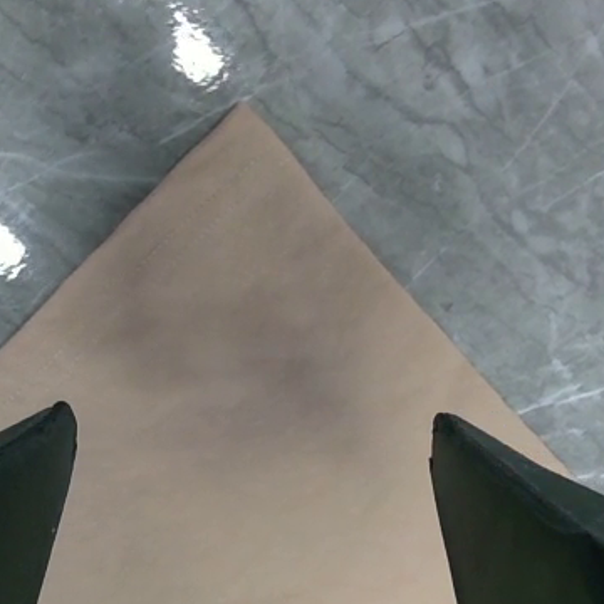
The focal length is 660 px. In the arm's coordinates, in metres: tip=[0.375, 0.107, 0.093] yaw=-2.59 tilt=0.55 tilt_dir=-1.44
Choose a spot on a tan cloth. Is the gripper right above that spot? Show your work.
Tan cloth: at (247, 591)
Where the gripper would land: (203, 314)
Gap right in the picture ≈ 0.015 m
Gap up in the picture ≈ -0.127 m
Picture right, in the arm's axes = (cos(yaw), sin(yaw)) = (cos(-2.59), sin(-2.59)) = (-0.852, -0.524)
Picture up, in the arm's axes = (-sin(yaw), cos(yaw)) = (0.524, -0.852)
Move = gap right × picture right + gap up × picture up = 0.015 × (-0.852, -0.524) + (-0.127) × (0.524, -0.852) = (-0.079, 0.100) m
New position = tip + move = (0.375, 0.107) + (-0.079, 0.100) = (0.296, 0.207) m
Distance to move = √((-0.079)² + 0.100²) = 0.127 m
Lined up (within 0.02 m)? 0.127 ≥ 0.02, so no
